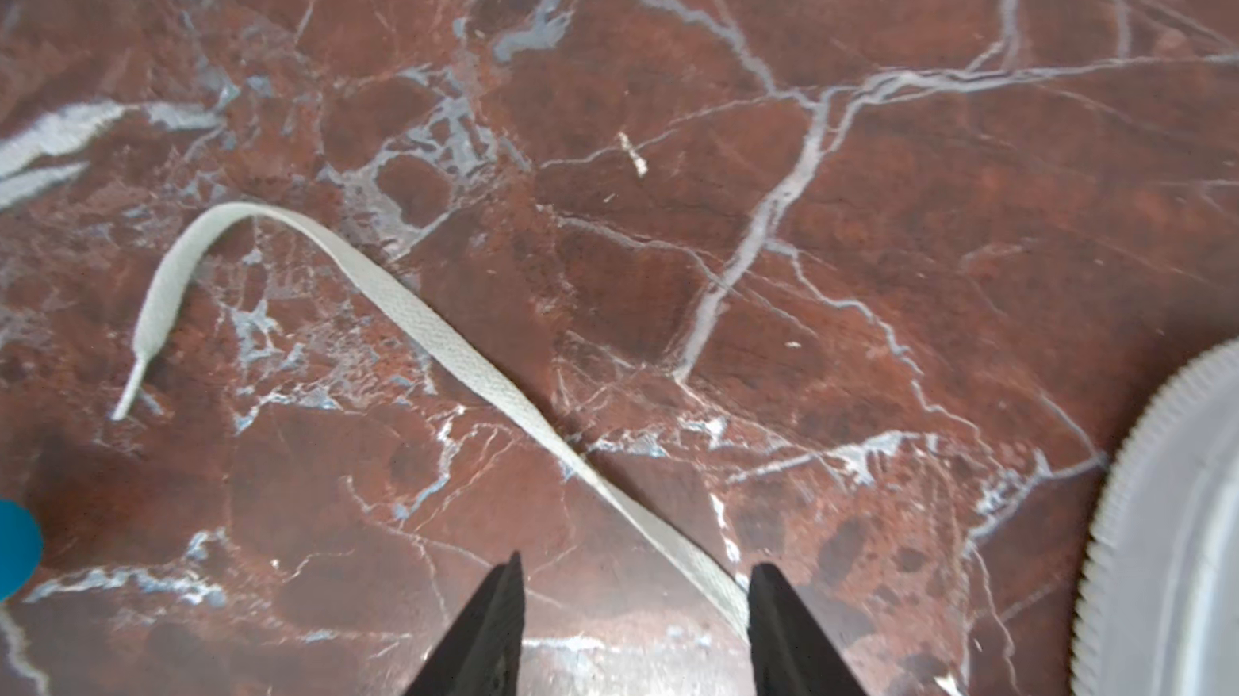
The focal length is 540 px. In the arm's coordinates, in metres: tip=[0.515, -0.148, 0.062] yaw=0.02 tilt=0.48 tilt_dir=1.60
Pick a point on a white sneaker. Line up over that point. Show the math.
White sneaker: at (1236, 616)
Where the gripper would land: (628, 497)
Error right in the picture ≈ 0.125 m
Error up in the picture ≈ -0.011 m
Picture right, in the arm's axes = (cos(yaw), sin(yaw)) = (cos(0.02), sin(0.02)) = (1.000, 0.020)
Picture up, in the arm's axes = (-sin(yaw), cos(yaw)) = (-0.020, 1.000)
Move = error right · picture right + error up · picture up = 0.125 · (1.000, 0.020) + (-0.011) · (-0.020, 1.000) = (0.125, -0.008) m
Target = tip + move = (0.515, -0.148) + (0.125, -0.008) = (0.640, -0.156) m
Distance to move = √(0.125² + (-0.008)²) = 0.125 m
Lined up to begin with (within 0.02 m)? 0.125 ≥ 0.02, so no
